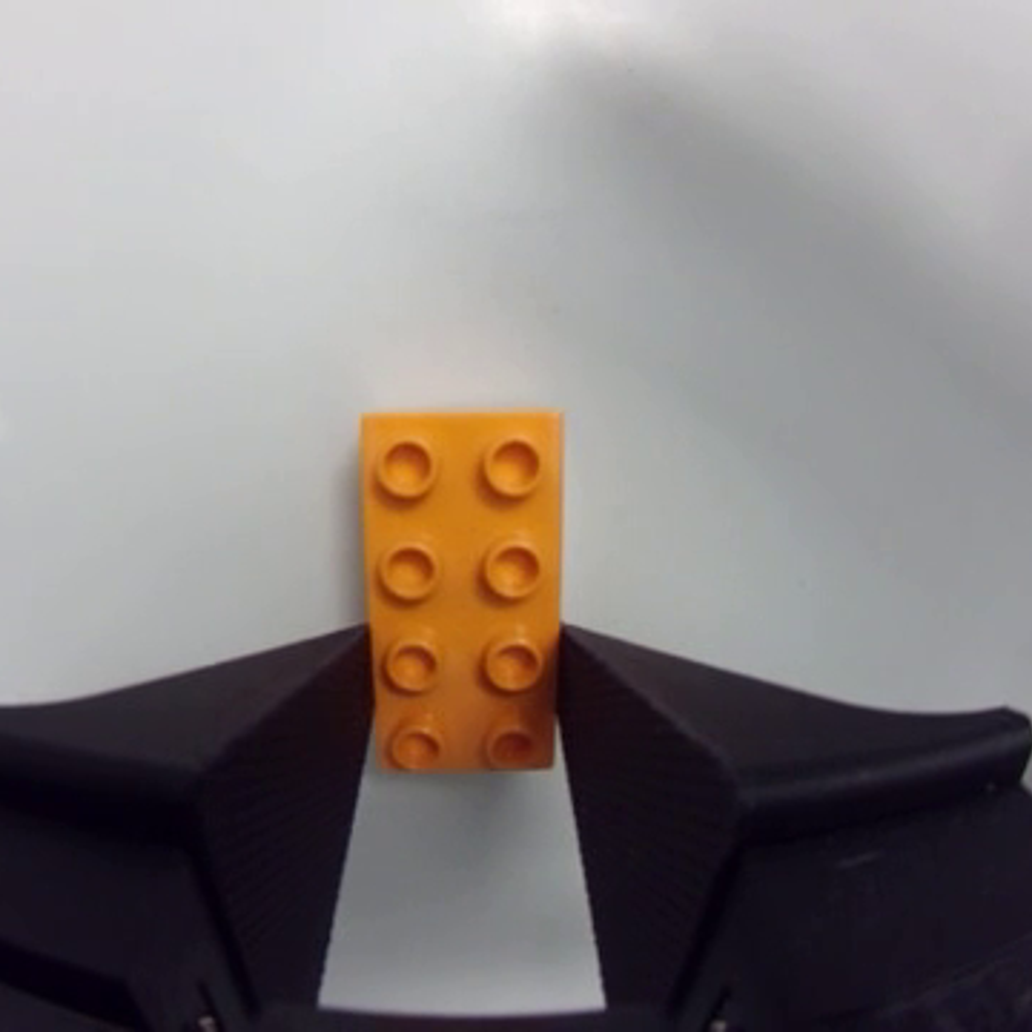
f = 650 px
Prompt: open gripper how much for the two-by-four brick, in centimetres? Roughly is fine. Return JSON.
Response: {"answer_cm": 3}

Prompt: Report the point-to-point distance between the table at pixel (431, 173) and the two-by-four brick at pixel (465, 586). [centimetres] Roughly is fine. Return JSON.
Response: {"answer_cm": 7}

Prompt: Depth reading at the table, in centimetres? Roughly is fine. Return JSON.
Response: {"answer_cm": 11}

